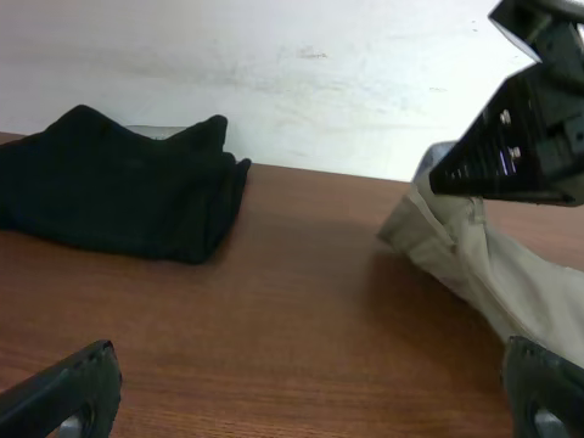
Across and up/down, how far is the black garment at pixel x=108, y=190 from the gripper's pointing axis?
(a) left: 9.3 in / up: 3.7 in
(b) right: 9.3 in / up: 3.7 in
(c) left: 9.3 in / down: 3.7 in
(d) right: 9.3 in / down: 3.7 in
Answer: c
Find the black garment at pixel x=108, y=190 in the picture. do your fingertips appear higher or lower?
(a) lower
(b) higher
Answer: a
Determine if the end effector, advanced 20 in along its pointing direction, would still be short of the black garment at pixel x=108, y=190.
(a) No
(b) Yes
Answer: a
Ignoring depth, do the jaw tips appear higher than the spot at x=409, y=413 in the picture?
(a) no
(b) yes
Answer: b
